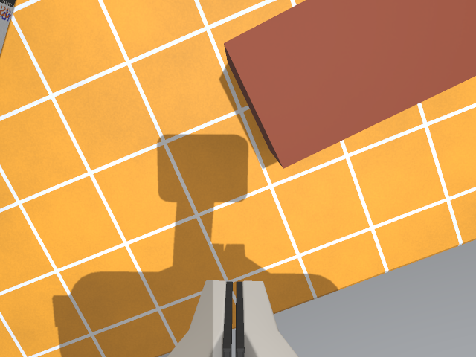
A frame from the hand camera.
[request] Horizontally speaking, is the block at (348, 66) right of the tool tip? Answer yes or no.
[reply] yes
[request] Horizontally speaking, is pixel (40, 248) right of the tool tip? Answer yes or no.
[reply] no
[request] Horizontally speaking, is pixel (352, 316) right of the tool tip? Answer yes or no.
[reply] yes
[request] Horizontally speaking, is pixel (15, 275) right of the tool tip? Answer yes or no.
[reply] no
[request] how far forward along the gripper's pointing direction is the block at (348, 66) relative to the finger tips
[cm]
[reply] 1.5 centimetres
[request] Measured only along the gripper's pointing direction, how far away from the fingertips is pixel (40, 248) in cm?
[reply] 5.8 centimetres
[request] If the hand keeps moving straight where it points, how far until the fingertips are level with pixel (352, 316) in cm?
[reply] 34.2 centimetres
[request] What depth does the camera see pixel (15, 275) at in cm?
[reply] 16.4 centimetres
